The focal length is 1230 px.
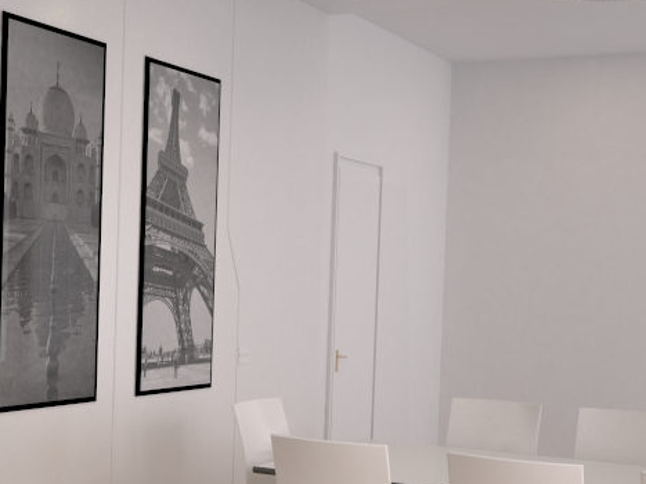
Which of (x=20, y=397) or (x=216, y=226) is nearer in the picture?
(x=20, y=397)

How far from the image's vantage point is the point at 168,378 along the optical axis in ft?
21.7

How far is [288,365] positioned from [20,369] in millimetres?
2765

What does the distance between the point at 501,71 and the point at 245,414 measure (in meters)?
6.10

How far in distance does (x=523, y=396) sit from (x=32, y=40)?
648cm

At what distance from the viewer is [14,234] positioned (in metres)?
5.44

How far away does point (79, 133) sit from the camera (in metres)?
5.87

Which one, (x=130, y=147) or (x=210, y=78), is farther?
(x=210, y=78)

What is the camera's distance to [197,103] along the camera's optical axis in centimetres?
686

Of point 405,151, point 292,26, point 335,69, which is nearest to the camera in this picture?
point 292,26

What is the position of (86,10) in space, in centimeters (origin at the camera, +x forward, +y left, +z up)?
(595, 115, 112)

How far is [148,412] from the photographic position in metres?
6.47

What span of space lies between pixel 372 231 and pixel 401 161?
2.81ft

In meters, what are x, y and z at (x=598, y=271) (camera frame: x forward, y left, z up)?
(10.57, -2.32, -0.26)

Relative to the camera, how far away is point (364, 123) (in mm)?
9453

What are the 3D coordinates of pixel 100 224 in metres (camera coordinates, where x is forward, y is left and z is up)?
(6.05, 1.11, 0.09)

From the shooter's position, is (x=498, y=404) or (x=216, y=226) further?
(x=216, y=226)

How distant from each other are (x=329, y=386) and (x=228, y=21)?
2.94 m

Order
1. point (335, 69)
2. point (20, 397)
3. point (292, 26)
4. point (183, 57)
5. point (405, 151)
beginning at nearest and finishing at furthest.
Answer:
point (20, 397) < point (183, 57) < point (292, 26) < point (335, 69) < point (405, 151)

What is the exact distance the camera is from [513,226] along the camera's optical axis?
35.8 ft

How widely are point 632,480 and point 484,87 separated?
6341mm

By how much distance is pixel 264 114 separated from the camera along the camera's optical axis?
763 cm

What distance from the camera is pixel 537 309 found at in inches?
424
